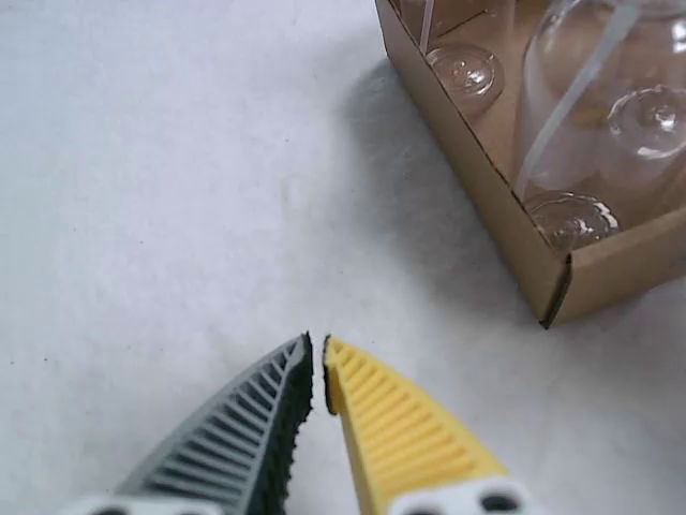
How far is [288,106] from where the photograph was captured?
0.786 ft

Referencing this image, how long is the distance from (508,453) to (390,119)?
149mm

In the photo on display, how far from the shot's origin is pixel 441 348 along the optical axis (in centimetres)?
17.8

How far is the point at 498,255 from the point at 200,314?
0.124m

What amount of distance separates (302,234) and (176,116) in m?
0.105

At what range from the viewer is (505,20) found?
236 millimetres

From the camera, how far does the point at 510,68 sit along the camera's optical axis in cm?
22.7

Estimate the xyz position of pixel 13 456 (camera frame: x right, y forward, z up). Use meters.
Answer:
(-0.133, 0.193, -0.080)

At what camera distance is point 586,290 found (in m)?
0.146

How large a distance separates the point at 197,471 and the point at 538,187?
0.539 ft

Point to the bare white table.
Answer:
(162,161)

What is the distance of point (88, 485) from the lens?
0.598 feet

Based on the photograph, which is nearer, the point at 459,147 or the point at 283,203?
the point at 459,147

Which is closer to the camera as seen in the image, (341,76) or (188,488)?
(188,488)

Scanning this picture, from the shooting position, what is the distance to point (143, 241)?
0.223 metres

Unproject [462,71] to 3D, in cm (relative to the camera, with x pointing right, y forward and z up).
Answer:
(5.5, 22.7, 8.7)

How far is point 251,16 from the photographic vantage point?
0.274m

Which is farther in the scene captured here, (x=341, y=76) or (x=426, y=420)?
(x=341, y=76)
